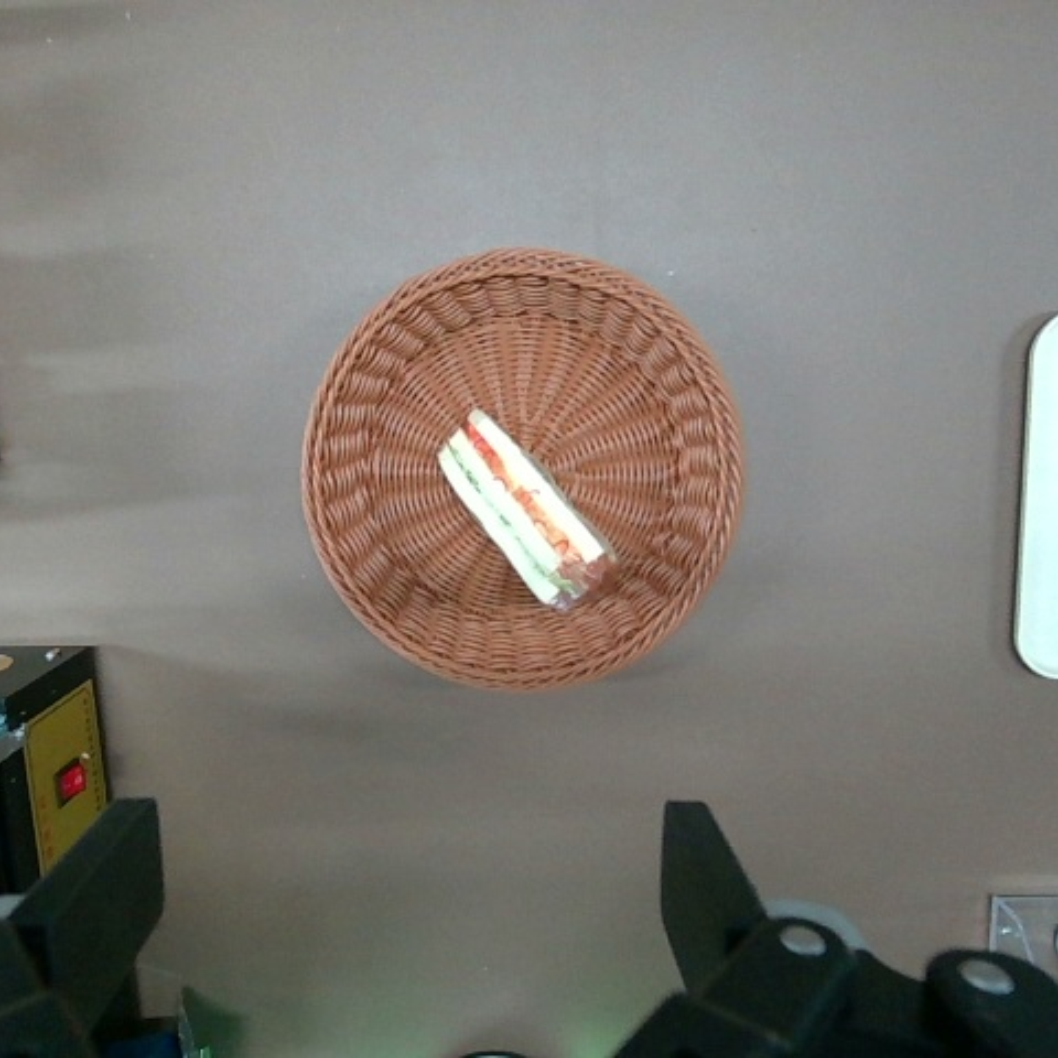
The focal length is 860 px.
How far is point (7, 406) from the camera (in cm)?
63.3
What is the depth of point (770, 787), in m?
0.657
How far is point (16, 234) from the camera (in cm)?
60.9
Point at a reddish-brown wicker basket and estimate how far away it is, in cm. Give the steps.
Location: (620, 408)
Opposite edges: (303, 469), (741, 469)
Apparent span = 741 − 303 = 438 px
Physical span ≈ 29.0 cm
Depth = focal length × physical span ÷ apparent span = 860 × 29.0 ÷ 438 = 56.9 cm
